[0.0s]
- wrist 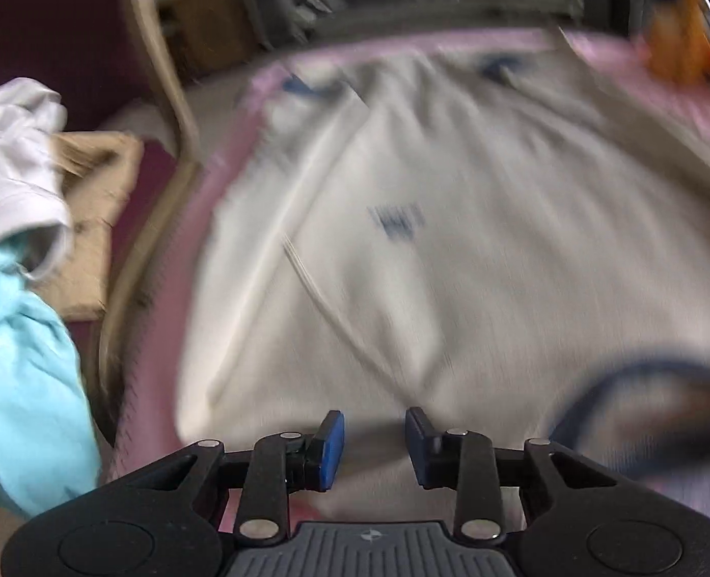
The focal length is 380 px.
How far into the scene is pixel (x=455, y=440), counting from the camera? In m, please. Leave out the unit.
0.10
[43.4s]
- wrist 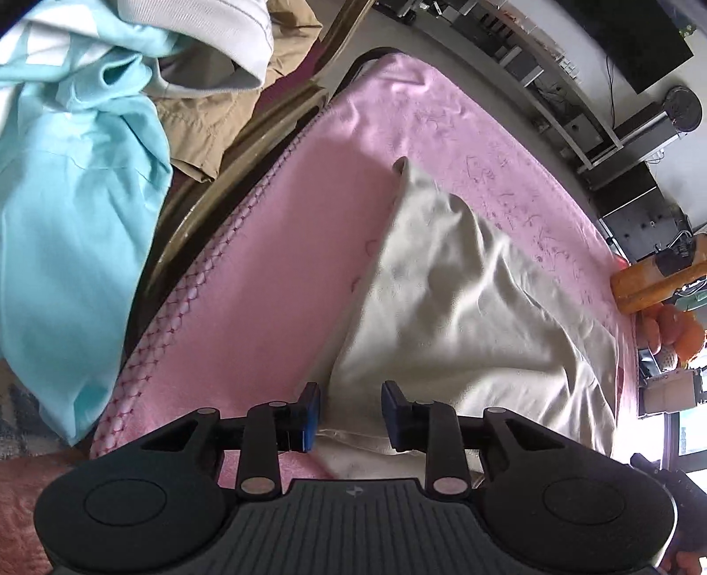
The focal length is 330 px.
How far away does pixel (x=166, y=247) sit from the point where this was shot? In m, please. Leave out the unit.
0.16
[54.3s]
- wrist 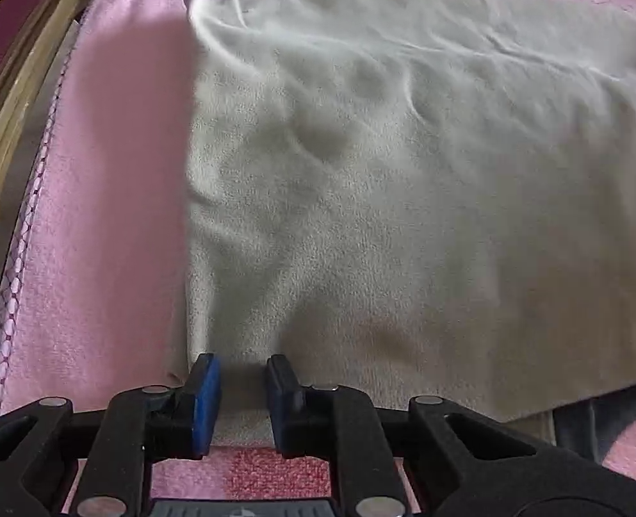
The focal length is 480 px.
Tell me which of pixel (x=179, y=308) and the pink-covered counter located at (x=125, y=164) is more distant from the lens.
pink-covered counter located at (x=125, y=164)
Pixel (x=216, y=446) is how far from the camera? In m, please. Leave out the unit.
0.15
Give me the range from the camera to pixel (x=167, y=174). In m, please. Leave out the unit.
0.20
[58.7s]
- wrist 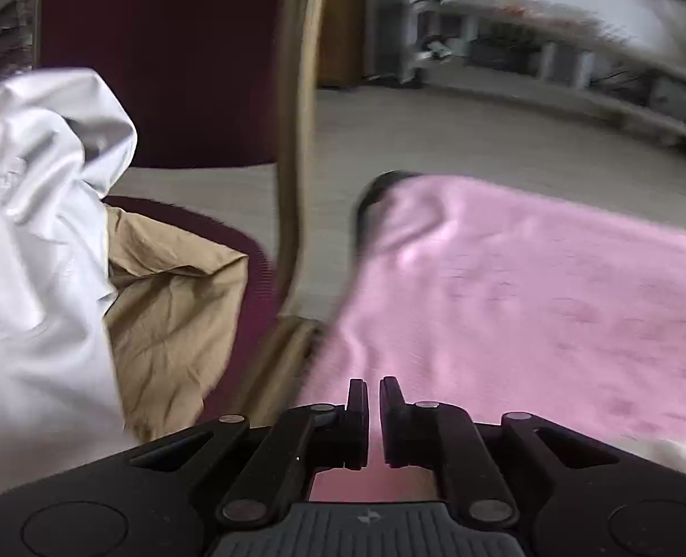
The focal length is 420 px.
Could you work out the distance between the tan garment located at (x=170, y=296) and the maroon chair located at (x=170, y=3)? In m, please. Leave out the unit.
0.24
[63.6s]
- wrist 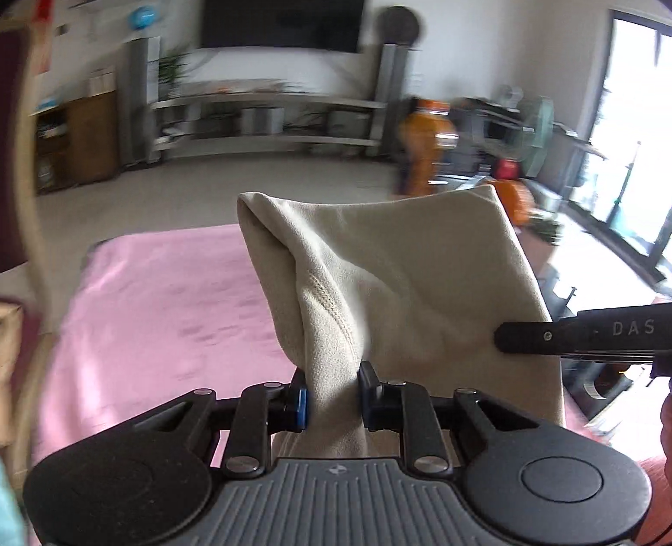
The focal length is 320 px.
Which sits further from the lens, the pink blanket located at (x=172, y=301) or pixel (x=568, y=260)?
pixel (x=568, y=260)
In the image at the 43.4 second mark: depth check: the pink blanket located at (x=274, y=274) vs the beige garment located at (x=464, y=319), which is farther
beige garment
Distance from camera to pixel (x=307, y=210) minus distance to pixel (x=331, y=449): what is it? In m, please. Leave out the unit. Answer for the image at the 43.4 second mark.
0.05
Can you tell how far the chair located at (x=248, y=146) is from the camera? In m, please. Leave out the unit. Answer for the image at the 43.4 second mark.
0.19
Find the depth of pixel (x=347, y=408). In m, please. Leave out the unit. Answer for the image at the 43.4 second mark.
0.17
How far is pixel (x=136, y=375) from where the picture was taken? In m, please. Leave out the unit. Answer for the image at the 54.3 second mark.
0.16
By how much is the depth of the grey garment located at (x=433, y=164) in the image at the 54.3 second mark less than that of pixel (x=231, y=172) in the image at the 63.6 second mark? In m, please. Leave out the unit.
1.73
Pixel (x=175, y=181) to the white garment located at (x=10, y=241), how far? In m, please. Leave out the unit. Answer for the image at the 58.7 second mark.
1.28
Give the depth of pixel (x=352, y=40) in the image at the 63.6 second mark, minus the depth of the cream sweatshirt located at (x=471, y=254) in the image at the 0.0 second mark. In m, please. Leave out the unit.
1.67
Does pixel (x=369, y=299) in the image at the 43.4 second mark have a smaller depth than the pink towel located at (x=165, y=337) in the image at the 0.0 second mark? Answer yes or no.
Yes
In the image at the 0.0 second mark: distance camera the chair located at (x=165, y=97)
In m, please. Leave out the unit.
0.36
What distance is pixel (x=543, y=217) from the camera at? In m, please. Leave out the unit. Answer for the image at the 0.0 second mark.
0.23
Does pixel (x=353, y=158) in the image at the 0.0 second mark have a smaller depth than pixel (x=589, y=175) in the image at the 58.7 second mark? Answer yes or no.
Yes
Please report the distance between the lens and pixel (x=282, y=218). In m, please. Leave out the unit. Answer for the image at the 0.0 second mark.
0.29
